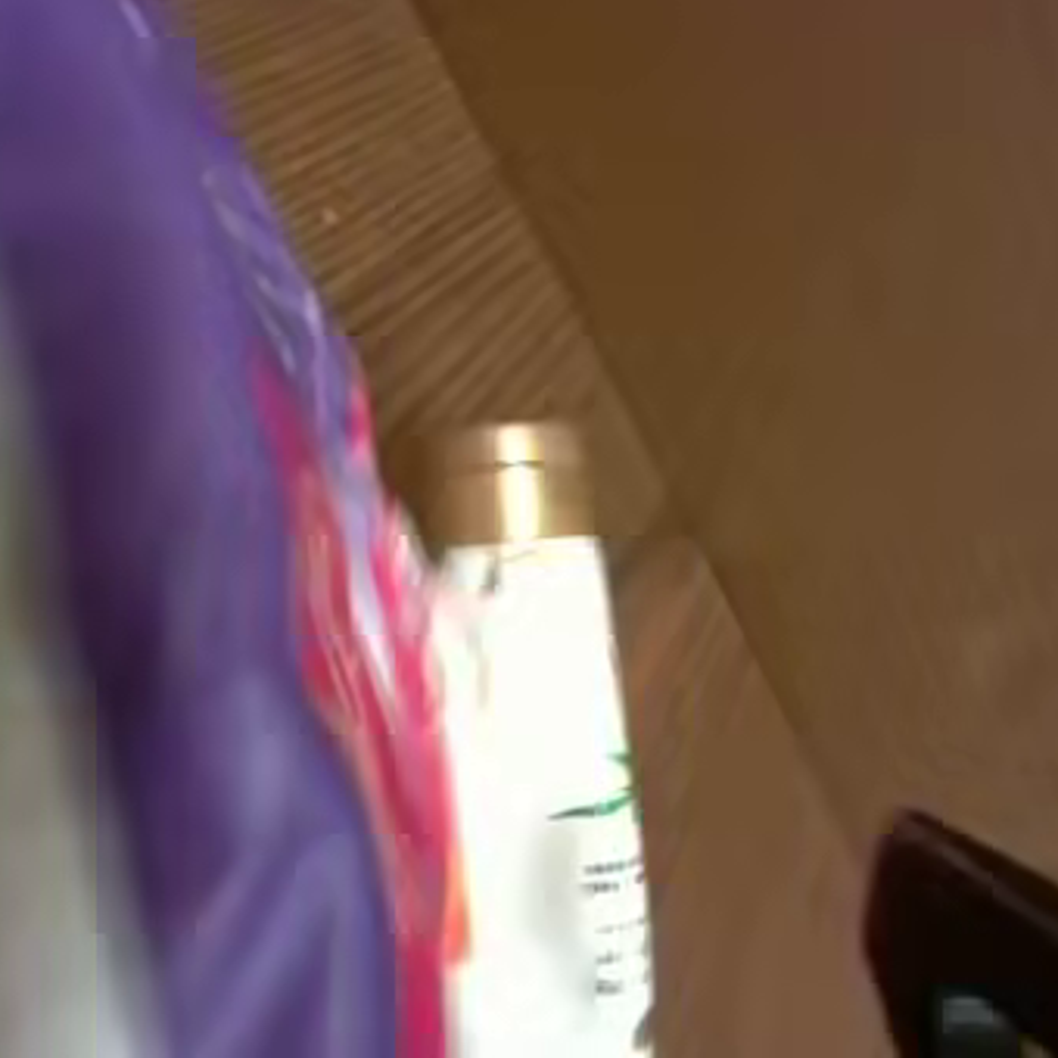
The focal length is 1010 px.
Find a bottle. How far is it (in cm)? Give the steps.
Location: (552, 947)
Edges: (451, 747), (624, 737)
Apparent size = √((624 - 451)² + (747 - 737)²) = 173 px
True size ≈ 3.9 cm
Depth = focal length × true size / apparent size = 1010 × 3.9 / 173 = 22.8 cm
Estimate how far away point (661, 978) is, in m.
0.29
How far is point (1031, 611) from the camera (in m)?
0.32
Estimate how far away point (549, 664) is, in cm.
22.3
